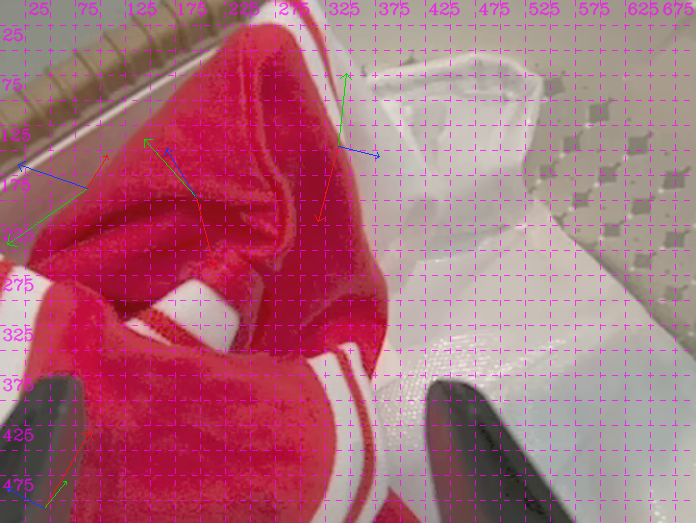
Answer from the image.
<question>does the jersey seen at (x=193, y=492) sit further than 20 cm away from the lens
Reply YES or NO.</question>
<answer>NO</answer>
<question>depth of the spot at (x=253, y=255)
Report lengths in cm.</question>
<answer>around 14.6 cm</answer>
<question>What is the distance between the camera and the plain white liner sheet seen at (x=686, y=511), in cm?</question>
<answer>around 23.8 cm</answer>
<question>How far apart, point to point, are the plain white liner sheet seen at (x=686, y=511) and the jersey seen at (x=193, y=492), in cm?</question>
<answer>around 15.8 cm</answer>
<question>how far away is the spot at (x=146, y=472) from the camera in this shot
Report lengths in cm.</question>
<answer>around 13.2 cm</answer>
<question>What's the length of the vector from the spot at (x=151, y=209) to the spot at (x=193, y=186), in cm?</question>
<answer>around 0.9 cm</answer>
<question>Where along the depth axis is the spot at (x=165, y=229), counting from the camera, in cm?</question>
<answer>around 14.3 cm</answer>
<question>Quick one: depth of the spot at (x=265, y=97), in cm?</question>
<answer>around 14.4 cm</answer>
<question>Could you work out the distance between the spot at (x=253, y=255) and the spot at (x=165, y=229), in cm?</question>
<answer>around 1.5 cm</answer>
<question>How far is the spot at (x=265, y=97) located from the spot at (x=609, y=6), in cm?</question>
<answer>around 10.1 cm</answer>
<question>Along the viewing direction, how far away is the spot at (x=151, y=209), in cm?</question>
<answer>around 14.3 cm</answer>
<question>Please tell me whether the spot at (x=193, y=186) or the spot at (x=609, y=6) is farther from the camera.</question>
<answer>the spot at (x=609, y=6)</answer>
